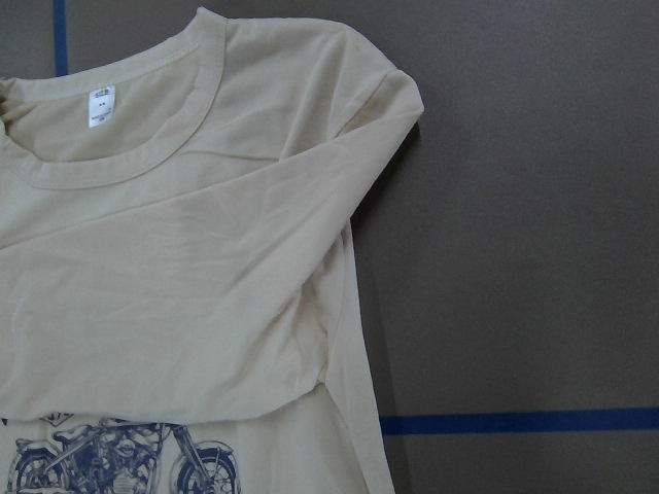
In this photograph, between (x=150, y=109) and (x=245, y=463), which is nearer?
(x=245, y=463)

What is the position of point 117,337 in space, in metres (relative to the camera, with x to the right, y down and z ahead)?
(-0.129, 0.056, 0.289)

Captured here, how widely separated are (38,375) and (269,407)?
16.0 cm

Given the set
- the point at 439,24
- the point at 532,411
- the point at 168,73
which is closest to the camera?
the point at 532,411

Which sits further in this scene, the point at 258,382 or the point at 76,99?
the point at 76,99

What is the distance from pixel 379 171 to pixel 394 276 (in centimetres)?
5.7

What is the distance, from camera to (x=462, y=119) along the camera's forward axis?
252 mm

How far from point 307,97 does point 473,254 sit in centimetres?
12.6

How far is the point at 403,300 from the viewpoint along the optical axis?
0.832 ft

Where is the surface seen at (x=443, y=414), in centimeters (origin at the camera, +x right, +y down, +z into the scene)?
(5.8, 8.7, 24.4)

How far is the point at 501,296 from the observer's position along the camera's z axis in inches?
9.49

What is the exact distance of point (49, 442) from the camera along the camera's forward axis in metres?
0.30

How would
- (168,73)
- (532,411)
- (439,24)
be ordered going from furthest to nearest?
(168,73)
(439,24)
(532,411)

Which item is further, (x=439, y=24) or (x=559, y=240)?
(x=439, y=24)

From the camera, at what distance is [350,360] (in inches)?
9.71

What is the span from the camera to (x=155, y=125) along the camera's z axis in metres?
0.30

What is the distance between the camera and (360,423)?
242 mm

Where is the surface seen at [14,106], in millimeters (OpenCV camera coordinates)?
(-221, -97, 332)

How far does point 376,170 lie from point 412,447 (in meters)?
0.14

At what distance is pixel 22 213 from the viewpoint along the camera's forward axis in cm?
32.4

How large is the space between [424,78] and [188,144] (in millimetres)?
146

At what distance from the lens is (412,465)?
9.70 inches

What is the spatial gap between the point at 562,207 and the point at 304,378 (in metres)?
0.15
